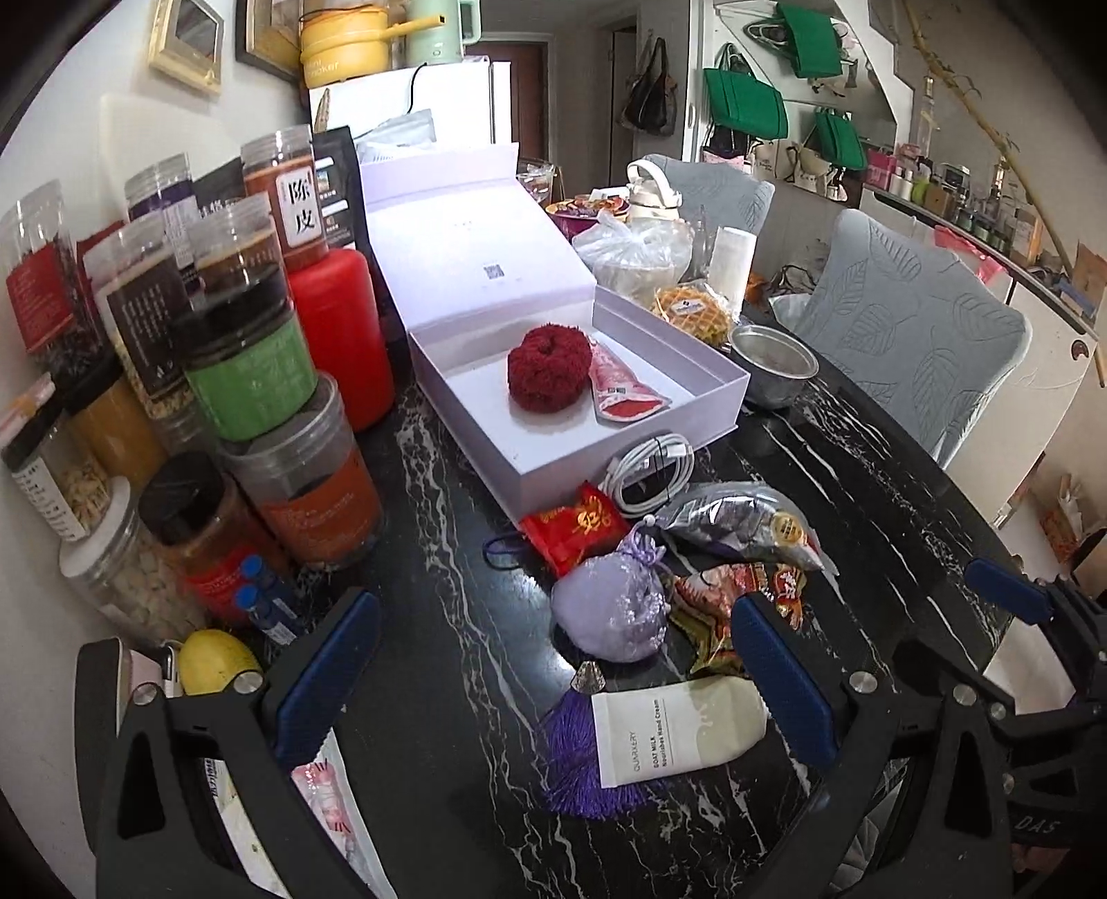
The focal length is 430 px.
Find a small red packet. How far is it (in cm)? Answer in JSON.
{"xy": [566, 535], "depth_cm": 24.8}
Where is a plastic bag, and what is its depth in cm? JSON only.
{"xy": [640, 257], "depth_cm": 43.5}
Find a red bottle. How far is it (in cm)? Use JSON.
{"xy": [332, 292], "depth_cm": 26.9}
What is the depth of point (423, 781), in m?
0.169
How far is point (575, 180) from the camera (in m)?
3.007
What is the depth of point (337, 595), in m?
0.246
